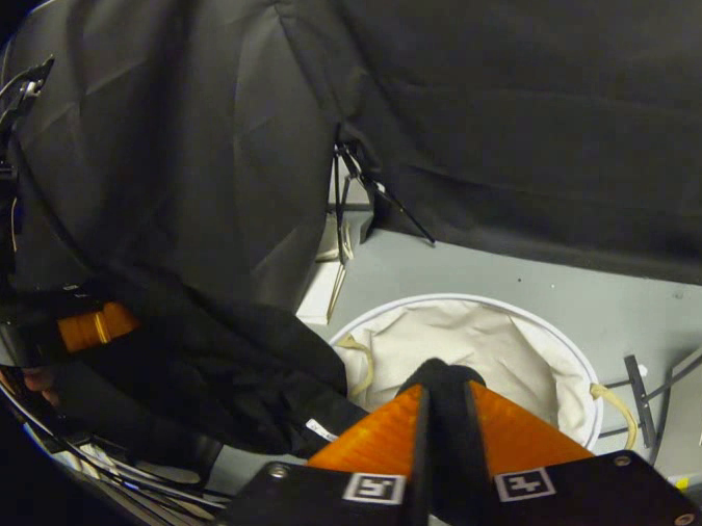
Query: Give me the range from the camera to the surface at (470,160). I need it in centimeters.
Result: 83.6 centimeters.
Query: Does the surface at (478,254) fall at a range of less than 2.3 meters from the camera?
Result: Yes.
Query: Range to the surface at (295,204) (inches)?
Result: 44.2 inches.
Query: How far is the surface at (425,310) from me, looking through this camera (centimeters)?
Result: 48.7 centimeters.
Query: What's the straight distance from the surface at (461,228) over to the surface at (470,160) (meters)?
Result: 0.277 meters.
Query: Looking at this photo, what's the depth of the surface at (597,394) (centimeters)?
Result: 28.7 centimeters.
